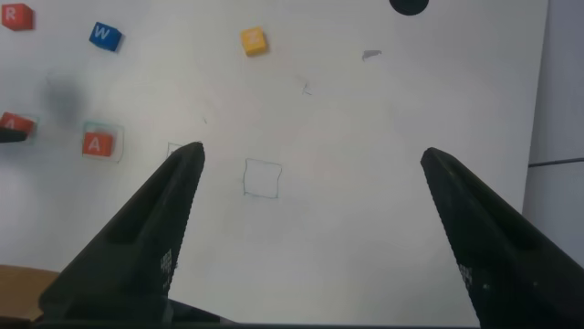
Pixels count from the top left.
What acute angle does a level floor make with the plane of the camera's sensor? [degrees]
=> 4 degrees
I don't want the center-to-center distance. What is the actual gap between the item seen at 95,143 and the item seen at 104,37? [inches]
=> 4.6 inches
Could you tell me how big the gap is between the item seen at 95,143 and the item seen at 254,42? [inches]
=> 8.5 inches
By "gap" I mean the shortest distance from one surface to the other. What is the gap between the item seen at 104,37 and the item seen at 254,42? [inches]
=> 6.8 inches
